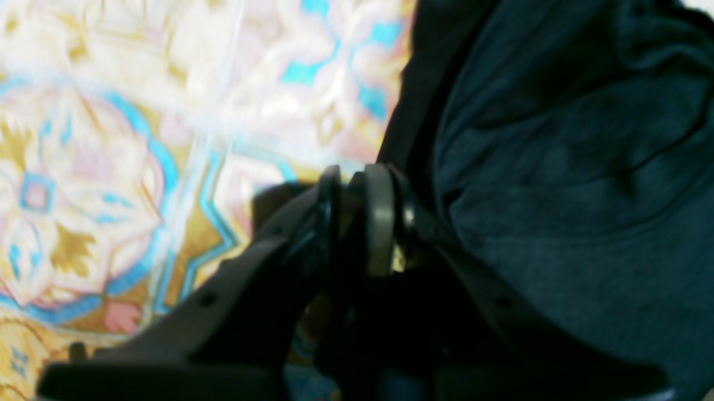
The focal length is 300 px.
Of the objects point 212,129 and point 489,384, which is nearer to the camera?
point 489,384

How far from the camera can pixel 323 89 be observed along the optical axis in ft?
0.511

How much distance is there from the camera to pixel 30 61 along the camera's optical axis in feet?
0.434

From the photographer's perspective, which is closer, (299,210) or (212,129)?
(299,210)

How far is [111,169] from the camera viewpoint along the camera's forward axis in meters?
0.138

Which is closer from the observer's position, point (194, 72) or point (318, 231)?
point (318, 231)

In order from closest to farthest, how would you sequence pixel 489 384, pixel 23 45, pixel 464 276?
pixel 489 384
pixel 464 276
pixel 23 45

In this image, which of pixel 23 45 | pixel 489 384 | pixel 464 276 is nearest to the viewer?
pixel 489 384

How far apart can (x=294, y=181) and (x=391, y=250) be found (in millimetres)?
76

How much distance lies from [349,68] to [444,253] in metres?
0.119

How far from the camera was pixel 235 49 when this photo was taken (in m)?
0.146

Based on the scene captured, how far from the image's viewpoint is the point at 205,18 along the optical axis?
0.468 feet

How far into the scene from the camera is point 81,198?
13.6 centimetres

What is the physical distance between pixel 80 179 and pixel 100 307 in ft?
0.195

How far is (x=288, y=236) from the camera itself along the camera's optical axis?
84 mm

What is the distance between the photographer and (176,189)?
0.143 meters

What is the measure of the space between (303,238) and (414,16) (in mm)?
143

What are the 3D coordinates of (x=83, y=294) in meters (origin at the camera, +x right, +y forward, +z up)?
(-0.127, 0.136, -0.041)

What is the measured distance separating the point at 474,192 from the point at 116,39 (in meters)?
0.184

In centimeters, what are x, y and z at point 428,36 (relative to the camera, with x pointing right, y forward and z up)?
(3.5, 16.1, 8.9)

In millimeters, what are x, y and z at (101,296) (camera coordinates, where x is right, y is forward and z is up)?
(-120, 137, -43)

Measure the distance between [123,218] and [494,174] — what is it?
0.181 meters

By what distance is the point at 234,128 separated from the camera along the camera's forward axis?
14.8 cm
